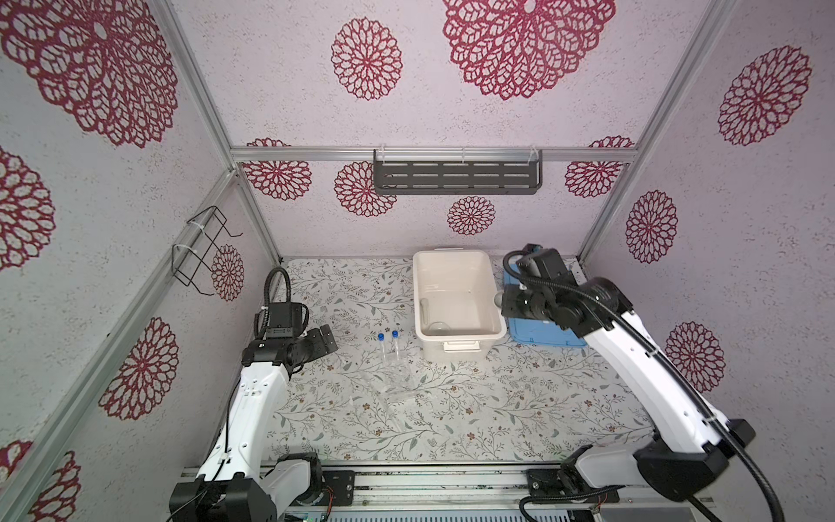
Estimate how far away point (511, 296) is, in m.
0.626
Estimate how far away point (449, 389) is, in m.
0.915
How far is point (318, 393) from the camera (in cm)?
90.6
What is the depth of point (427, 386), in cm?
91.7
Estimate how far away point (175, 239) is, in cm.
75.7
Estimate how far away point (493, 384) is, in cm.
92.5
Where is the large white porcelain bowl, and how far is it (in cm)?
(439, 327), 102.1 cm
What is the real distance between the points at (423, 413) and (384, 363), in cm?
17.8
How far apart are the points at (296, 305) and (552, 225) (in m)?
0.949
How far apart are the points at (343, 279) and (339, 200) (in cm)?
27.8
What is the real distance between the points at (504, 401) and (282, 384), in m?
0.603
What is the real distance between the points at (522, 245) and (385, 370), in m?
0.724
